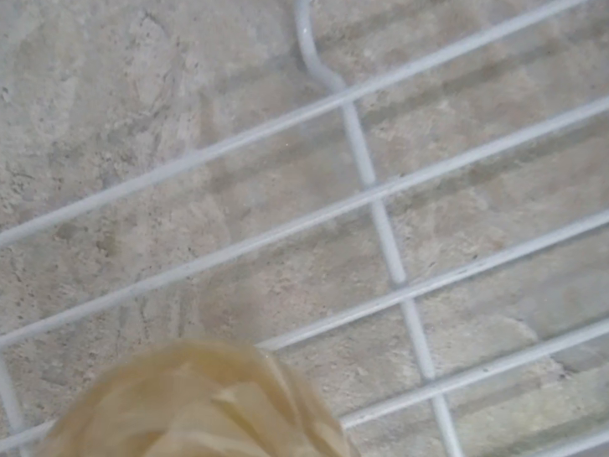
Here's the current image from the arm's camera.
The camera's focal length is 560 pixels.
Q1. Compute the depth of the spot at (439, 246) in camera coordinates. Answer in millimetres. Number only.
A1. 185

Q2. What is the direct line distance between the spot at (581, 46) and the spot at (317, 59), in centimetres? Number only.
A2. 7.8

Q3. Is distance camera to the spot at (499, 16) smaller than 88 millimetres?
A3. no

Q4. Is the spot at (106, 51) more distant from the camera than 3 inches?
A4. yes

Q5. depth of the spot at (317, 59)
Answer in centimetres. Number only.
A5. 17.8

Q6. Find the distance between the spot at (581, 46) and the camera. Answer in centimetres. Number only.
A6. 19.8

